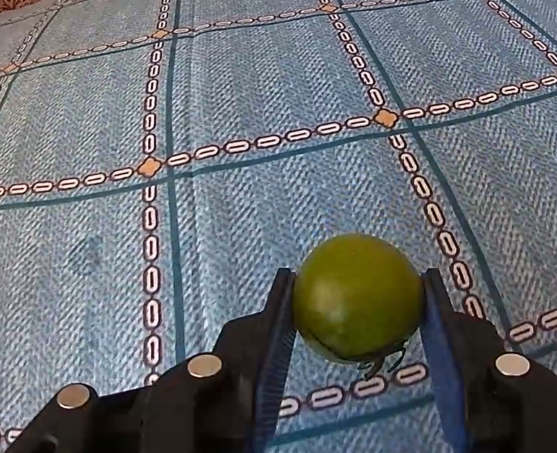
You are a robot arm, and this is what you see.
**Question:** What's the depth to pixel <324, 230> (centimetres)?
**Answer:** 18.9

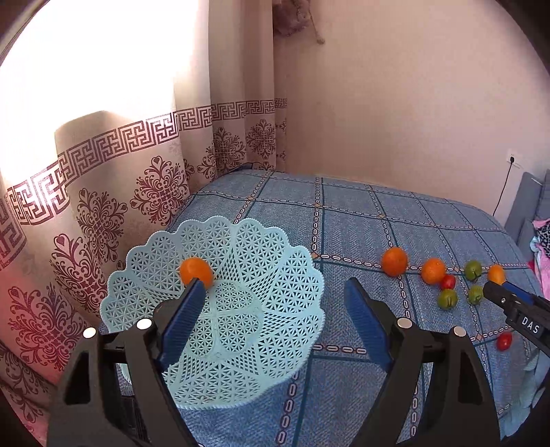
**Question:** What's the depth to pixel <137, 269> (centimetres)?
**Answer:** 20.5

